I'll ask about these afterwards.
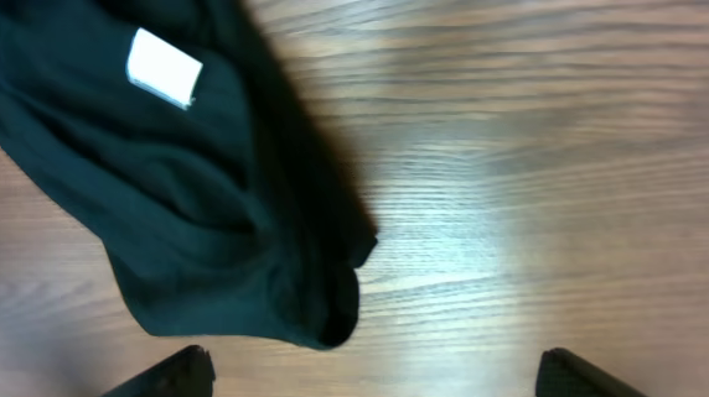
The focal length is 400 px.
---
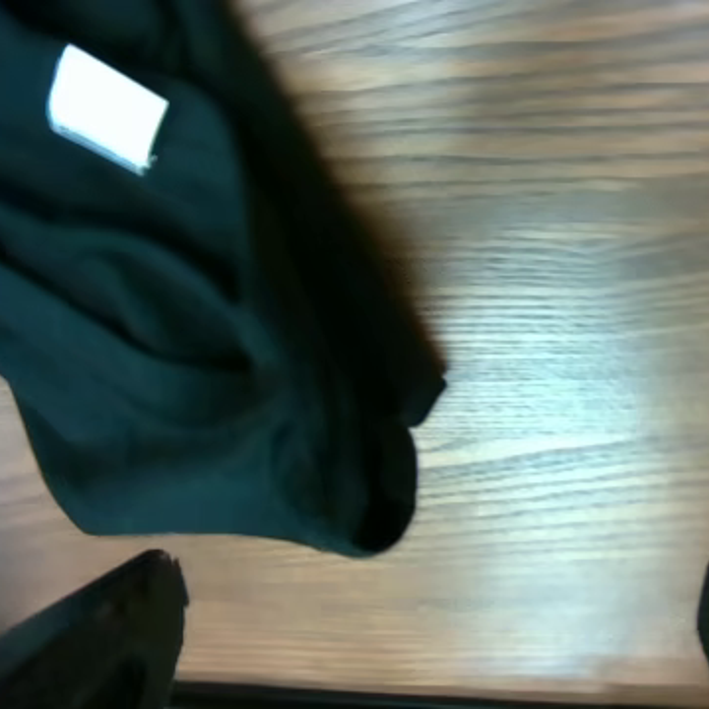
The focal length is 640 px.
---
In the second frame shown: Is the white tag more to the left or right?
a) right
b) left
b
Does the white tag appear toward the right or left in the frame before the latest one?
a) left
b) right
a
